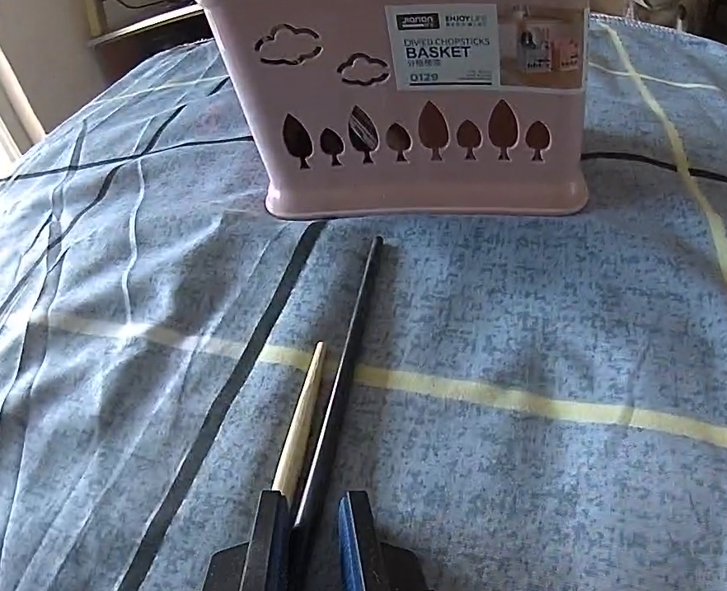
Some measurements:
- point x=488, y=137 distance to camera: 7.6 in.
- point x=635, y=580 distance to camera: 3.7 in.
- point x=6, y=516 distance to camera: 5.1 in.
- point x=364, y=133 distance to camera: 7.9 in.
